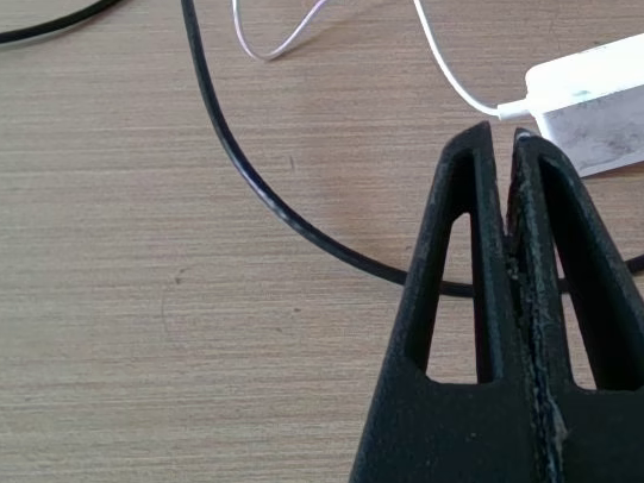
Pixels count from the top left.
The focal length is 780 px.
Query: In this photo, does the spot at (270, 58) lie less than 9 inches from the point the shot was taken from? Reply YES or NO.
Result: NO
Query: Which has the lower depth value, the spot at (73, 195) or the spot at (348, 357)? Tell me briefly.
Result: The spot at (348, 357), by the look of it.
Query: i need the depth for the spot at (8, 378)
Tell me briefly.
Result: 11.6 inches, roughly.
